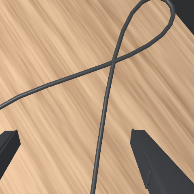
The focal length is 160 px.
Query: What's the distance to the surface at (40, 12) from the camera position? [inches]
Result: 5.7 inches from the camera.
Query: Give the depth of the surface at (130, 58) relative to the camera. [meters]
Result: It's roughly 0.143 meters from the lens.
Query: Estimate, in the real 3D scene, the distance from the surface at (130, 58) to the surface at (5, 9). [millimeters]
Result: Roughly 127 millimeters.
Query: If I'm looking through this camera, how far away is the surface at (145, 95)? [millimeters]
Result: 139 millimeters, roughly.
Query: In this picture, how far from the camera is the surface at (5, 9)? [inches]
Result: I'd estimate 5.7 inches.
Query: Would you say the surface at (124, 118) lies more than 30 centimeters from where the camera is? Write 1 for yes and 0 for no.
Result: 0
